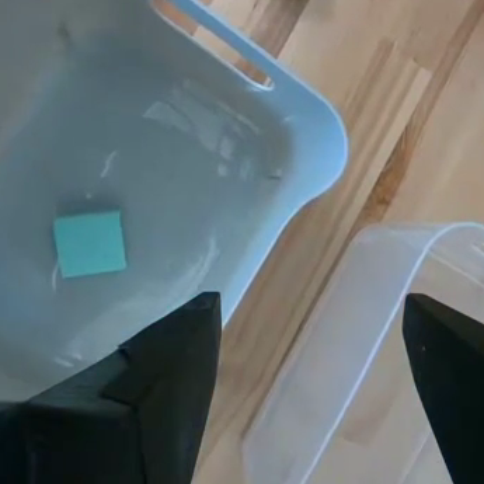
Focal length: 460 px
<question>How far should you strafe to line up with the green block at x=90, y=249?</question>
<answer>Left by 10.1 centimetres.</answer>
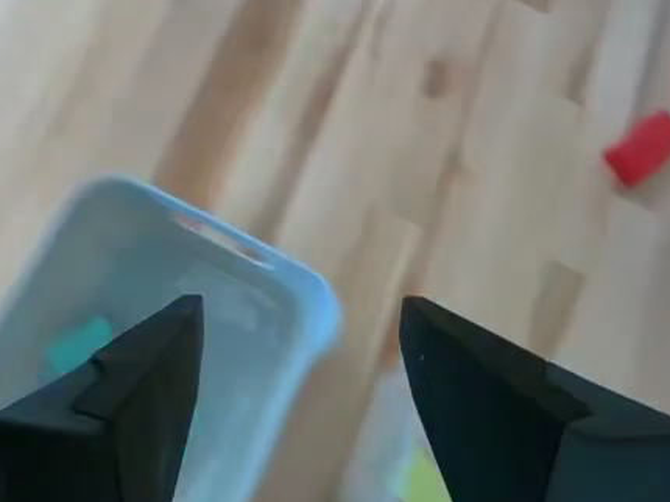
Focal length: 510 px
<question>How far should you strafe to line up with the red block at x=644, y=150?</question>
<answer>Right by 26.2 centimetres.</answer>
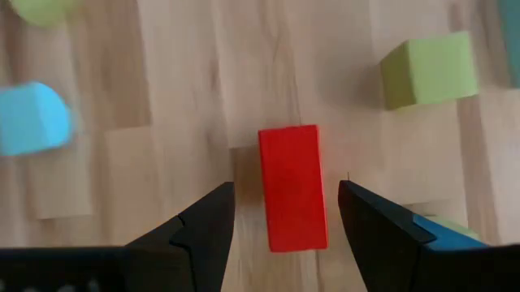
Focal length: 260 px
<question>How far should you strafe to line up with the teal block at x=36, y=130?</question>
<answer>Left by 13.9 centimetres.</answer>
